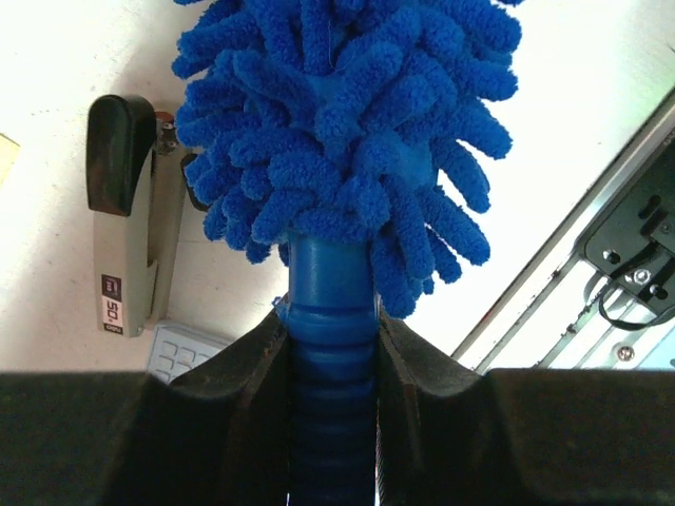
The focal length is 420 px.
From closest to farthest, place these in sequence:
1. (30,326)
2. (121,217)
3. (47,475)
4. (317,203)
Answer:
(47,475) < (317,203) < (121,217) < (30,326)

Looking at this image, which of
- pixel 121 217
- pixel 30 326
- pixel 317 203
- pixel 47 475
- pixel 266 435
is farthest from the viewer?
pixel 30 326

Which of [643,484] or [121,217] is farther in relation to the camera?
[121,217]

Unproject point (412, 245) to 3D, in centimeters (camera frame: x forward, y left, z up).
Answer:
(9.5, -1.7, 0.2)

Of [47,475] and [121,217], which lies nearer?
[47,475]

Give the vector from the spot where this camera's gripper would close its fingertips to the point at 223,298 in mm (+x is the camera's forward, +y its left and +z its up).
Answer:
(133, 76, -14)

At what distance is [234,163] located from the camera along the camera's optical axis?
9.8 centimetres

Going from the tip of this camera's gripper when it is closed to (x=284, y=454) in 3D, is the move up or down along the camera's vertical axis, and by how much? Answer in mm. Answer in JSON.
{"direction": "down", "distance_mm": 30}

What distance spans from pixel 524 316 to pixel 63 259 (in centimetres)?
31.7

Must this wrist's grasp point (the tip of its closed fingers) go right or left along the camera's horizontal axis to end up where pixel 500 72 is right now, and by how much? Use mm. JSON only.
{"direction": "right", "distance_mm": 38}

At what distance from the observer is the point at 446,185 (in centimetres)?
26.0

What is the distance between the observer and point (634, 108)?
0.796ft

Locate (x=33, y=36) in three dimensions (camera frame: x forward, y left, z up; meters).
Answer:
(0.274, 0.203, 0.144)

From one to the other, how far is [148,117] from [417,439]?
22.8cm

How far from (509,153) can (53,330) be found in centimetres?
33.7

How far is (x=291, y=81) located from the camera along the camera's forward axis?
0.301ft

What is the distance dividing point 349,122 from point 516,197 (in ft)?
0.650

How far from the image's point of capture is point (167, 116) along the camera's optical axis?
0.862 ft

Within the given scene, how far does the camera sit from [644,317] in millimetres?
255

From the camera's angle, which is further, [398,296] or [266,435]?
[398,296]

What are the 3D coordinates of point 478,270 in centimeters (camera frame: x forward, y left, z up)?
(26.4, -8.9, -1.1)

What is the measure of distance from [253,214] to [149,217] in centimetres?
18.4

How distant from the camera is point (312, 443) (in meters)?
0.106

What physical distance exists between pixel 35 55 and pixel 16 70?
0.68 inches

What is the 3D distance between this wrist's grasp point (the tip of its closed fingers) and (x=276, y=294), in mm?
135

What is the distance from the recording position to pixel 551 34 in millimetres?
242

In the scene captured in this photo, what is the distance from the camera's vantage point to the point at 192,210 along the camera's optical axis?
277mm
